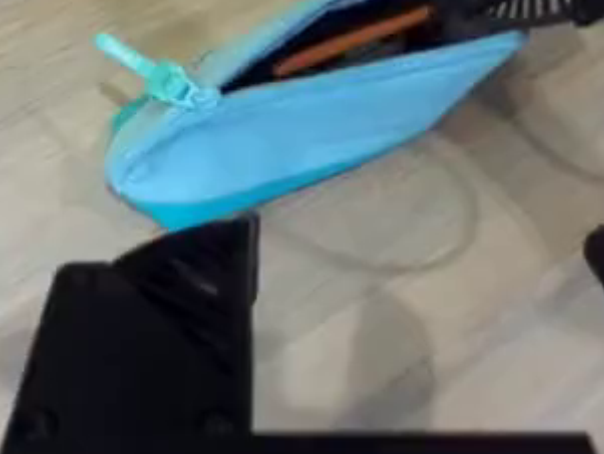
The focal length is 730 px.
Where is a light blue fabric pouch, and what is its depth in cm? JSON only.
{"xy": [221, 143], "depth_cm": 35.6}
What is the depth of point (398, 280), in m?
0.424
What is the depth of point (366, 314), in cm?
41.5
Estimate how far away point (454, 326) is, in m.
0.423
